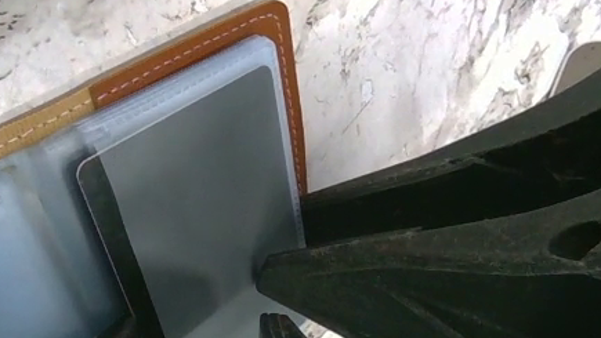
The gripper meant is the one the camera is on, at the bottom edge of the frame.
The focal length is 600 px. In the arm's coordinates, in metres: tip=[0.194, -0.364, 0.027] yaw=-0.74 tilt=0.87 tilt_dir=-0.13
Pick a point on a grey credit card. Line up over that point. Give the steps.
Grey credit card: pixel (187, 188)
Going straight down, the gripper lands at: (186, 319)
Error right in the picture ≈ 0.002 m
Error up in the picture ≈ 0.035 m
Picture right, in the arm's axes = (cos(yaw), sin(yaw)) = (cos(-0.74), sin(-0.74)) = (0.738, -0.674)
Picture up, in the arm's axes = (-sin(yaw), cos(yaw)) = (0.674, 0.738)
Move = error right * picture right + error up * picture up = 0.002 * (0.738, -0.674) + 0.035 * (0.674, 0.738) = (0.025, 0.024) m
New position = tip + move = (0.194, -0.364) + (0.025, 0.024) = (0.219, -0.340) m
Length of the move = sqrt(0.025^2 + 0.024^2) = 0.035 m
Lined up before the move (within 0.02 m)? 0.035 >= 0.02, so no
